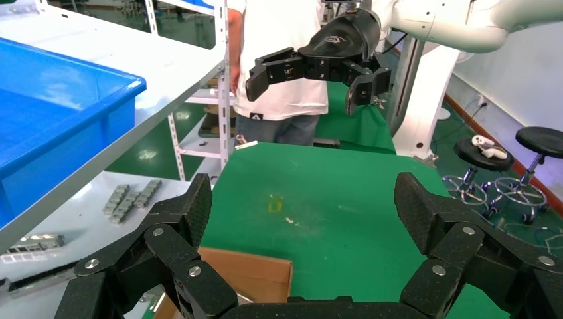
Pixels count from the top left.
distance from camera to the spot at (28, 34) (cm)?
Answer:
Depth: 59 centimetres.
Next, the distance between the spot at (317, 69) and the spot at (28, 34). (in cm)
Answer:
roughly 64 centimetres
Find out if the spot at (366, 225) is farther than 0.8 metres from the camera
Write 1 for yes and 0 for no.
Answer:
0
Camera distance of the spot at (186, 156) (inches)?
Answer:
Roughly 90 inches.
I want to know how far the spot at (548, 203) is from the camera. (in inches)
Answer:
The spot at (548, 203) sits about 84 inches away.
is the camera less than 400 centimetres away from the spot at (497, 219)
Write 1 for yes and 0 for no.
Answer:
1
